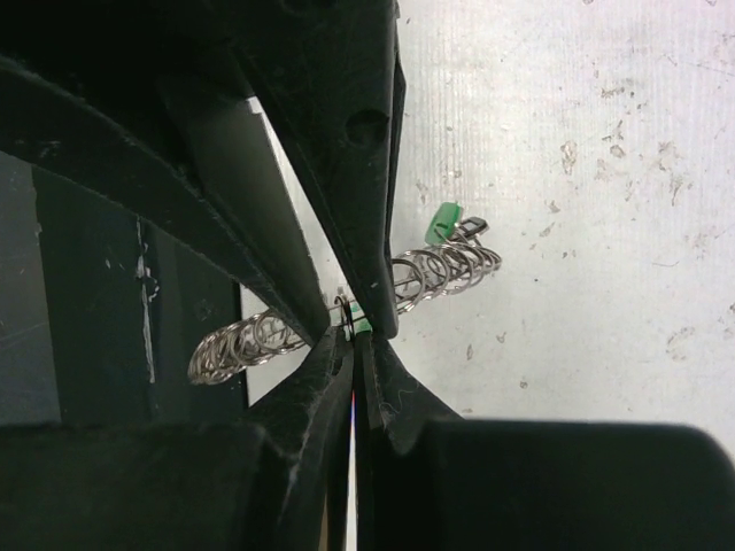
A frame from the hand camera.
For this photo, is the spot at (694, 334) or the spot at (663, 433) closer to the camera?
the spot at (663, 433)
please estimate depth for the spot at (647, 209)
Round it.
roughly 34 centimeters
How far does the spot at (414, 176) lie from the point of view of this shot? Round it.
roughly 33 centimeters
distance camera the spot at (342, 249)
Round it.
roughly 11 centimeters
